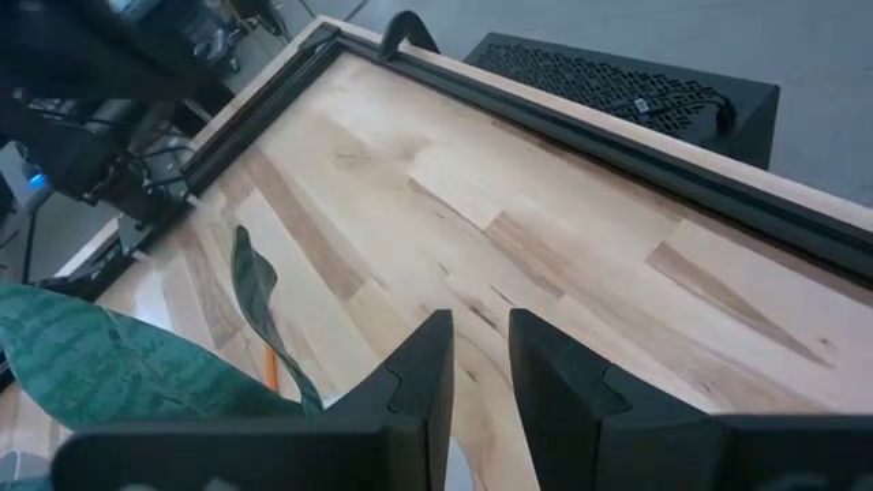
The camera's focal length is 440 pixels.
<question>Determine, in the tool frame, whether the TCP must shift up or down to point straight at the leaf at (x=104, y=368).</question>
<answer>Move the gripper down.</answer>
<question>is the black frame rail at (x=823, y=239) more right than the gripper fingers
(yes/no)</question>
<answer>yes</answer>
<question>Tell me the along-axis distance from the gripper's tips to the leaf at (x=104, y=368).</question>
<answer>Close to 4.8 cm.</answer>
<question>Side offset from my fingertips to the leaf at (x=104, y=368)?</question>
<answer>Estimate: 14.2 cm to the left.</answer>
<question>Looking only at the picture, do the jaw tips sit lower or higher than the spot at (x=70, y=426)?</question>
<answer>In the picture, the jaw tips appear higher than the spot at (x=70, y=426).</answer>
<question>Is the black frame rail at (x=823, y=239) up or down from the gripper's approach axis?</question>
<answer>Go down.</answer>
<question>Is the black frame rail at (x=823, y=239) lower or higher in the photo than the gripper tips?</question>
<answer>In the photo, the black frame rail at (x=823, y=239) appears higher than the gripper tips.</answer>
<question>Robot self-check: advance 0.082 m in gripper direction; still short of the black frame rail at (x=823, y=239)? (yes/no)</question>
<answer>yes</answer>
